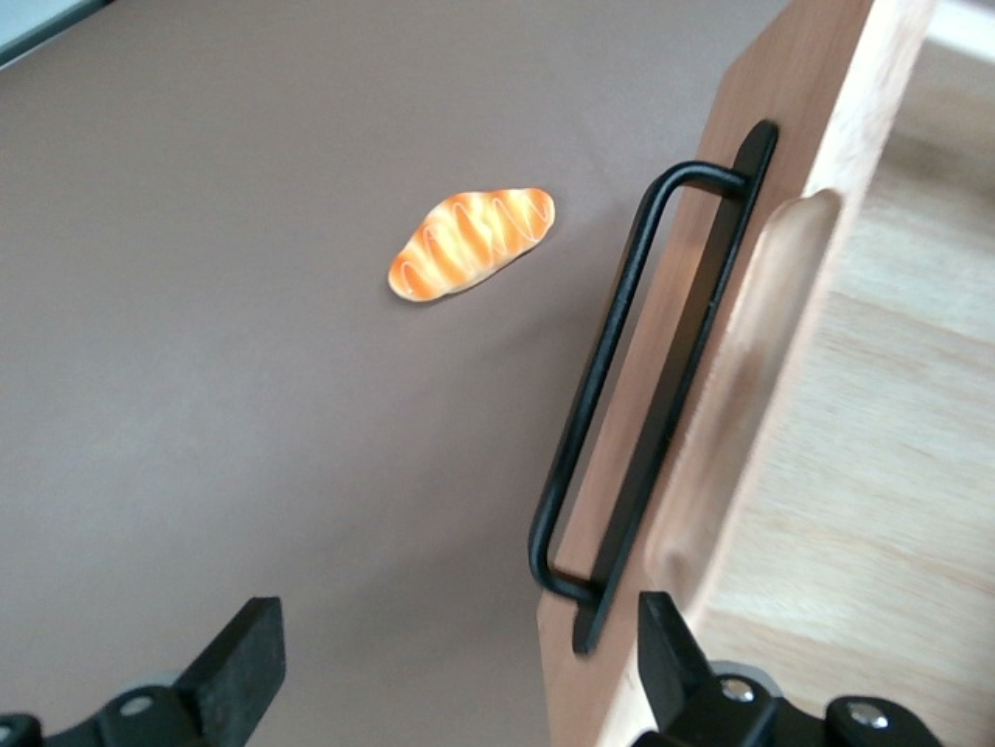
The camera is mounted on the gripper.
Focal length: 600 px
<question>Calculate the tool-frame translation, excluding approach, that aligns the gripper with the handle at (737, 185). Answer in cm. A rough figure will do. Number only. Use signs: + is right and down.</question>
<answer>[9, -11]</answer>
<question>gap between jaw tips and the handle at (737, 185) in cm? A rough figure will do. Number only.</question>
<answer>14</answer>
